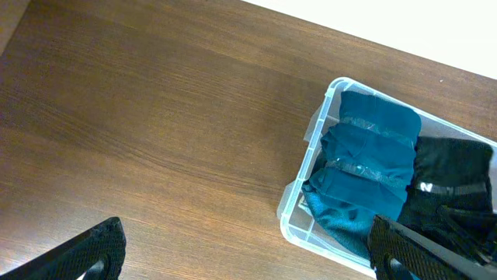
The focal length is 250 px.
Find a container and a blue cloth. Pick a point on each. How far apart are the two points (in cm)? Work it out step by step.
Container: at (313, 243), depth ~ 36.9 cm
Blue cloth: at (354, 187), depth ~ 37.8 cm
Difference across the image ~ 10.4 cm
Depth difference = 37.8 - 36.9 = 0.9 cm
Distance = sqrt(difference across the image**2 + depth difference**2) = sqrt(10.4**2 + 0.9**2) = 10.4 cm
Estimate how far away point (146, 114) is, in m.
0.510
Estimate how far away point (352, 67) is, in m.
0.572
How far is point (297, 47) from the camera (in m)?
0.570
